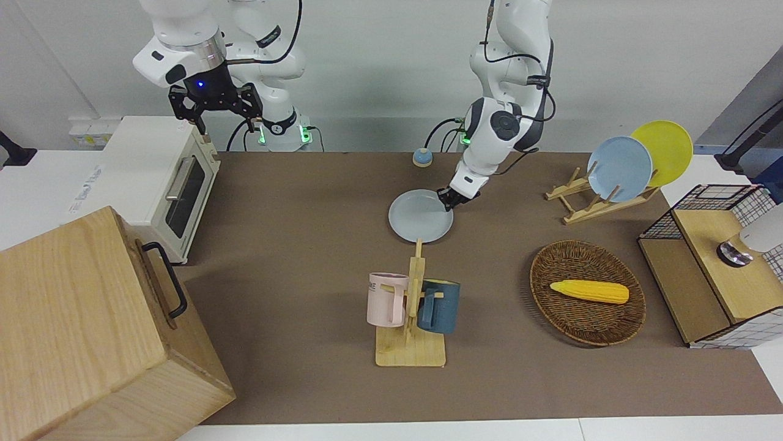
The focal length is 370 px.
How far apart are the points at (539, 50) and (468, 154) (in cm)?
27.4
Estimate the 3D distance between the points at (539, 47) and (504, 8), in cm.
11.7
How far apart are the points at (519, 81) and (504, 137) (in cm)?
49.4
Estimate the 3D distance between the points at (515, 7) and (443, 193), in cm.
45.3
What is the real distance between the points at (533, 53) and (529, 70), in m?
0.052
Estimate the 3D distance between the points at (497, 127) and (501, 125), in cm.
1.1
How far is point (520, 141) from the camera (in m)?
0.894
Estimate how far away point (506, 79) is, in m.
1.193
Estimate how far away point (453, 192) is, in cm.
99.7
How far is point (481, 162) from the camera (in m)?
0.861
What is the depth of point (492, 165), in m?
0.865
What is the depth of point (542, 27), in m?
0.820
